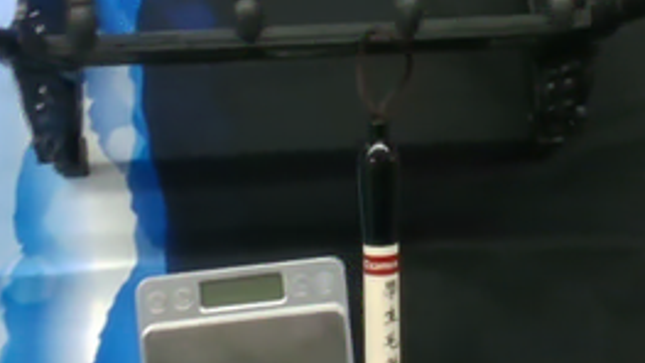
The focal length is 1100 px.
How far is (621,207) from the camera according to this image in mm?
586

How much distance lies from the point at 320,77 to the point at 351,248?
92 mm

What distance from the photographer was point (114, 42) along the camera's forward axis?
1.500ft

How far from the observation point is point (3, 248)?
0.583 metres

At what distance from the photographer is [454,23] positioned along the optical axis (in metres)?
0.459

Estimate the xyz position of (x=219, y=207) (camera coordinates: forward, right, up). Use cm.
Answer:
(58.4, -5.3, -1.3)

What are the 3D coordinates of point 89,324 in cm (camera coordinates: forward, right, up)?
(58.3, -11.9, -7.3)

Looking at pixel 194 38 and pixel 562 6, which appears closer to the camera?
pixel 562 6

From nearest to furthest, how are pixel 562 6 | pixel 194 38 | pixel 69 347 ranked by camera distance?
1. pixel 562 6
2. pixel 194 38
3. pixel 69 347

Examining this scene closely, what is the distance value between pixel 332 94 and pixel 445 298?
0.123 meters

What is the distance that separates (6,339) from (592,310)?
30.4 centimetres

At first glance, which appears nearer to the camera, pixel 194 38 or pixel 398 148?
pixel 194 38

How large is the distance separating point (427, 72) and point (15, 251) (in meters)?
0.232

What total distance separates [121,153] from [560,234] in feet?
0.770

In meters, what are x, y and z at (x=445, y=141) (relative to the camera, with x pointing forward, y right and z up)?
(0.585, 0.065, 0.021)

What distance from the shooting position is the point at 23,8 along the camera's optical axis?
478mm

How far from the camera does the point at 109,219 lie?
584 millimetres

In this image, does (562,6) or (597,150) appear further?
(597,150)

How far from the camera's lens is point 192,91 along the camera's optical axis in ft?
1.918

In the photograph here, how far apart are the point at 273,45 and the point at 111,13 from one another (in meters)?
0.159

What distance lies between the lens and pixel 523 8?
0.586 metres

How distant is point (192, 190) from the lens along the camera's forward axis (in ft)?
1.917

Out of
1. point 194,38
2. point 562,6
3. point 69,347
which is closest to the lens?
point 562,6
